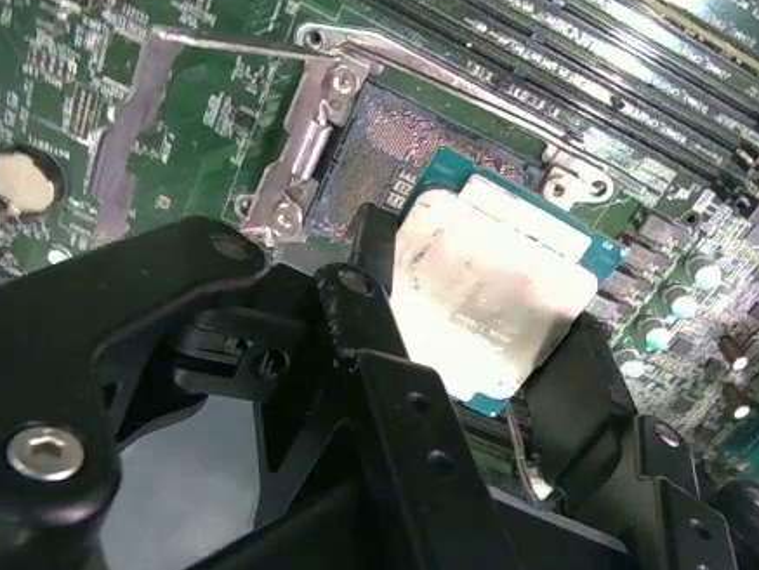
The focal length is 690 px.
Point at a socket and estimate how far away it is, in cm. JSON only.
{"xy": [382, 152], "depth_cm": 20.4}
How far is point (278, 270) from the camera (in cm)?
12.0
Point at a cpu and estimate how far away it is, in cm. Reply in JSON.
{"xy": [487, 285], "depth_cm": 14.8}
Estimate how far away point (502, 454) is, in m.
0.269
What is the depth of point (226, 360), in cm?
10.6
